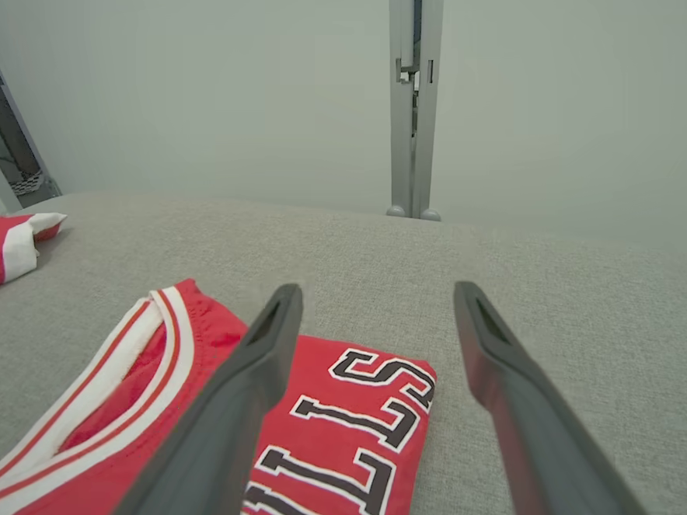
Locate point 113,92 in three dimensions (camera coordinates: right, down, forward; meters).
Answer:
(-0.496, -0.357, 0.841)

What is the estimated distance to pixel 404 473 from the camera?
0.579ft

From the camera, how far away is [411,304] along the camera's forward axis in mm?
304

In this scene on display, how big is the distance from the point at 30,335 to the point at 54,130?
88.3cm

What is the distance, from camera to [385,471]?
0.17m

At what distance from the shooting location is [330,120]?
27.96 inches

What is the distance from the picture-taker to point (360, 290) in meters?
0.32

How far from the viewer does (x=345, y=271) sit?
1.148 ft

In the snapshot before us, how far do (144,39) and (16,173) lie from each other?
50.36 inches

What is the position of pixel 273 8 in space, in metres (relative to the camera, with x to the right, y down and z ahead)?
(-0.115, -0.412, 0.638)

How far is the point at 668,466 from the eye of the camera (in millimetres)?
188

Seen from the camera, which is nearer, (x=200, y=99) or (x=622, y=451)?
(x=622, y=451)

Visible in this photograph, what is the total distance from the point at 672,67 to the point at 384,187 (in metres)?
0.47

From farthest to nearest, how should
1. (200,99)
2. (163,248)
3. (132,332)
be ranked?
(200,99) > (163,248) > (132,332)

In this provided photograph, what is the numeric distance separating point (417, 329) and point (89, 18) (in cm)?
90.4

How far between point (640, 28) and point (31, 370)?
766 millimetres

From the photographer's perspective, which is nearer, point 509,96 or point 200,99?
point 509,96

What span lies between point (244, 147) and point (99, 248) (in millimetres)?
446

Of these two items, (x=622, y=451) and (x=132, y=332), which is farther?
(x=132, y=332)

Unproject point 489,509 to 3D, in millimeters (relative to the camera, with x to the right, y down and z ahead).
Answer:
(72, 124, 181)

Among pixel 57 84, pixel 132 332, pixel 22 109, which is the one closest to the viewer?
pixel 132 332

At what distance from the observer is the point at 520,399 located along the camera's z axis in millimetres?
72

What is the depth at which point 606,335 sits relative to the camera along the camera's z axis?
0.873 ft
